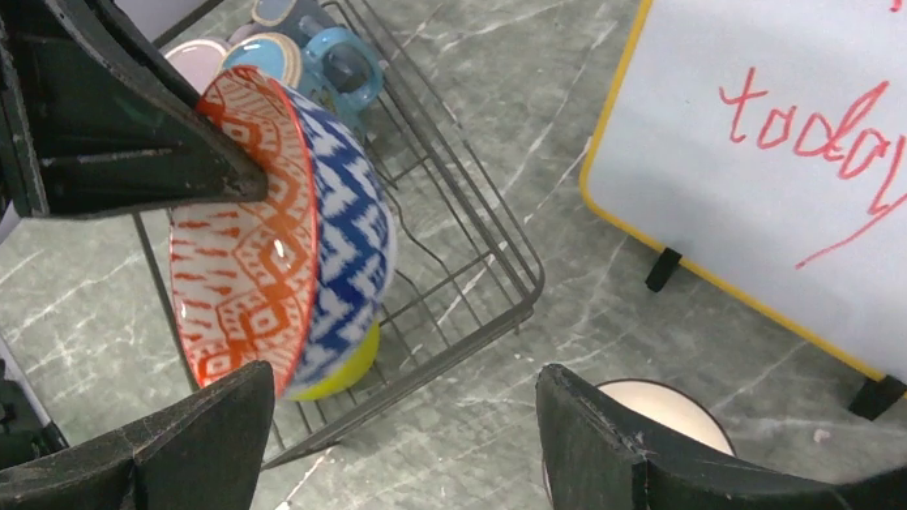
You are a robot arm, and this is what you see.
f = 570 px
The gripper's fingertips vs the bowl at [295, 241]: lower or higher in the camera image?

Lower

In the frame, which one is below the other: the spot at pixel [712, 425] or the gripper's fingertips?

The spot at pixel [712, 425]

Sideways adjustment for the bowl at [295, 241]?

Left: 5.0 cm

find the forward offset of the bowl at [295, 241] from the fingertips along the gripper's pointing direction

Approximately 9.3 cm

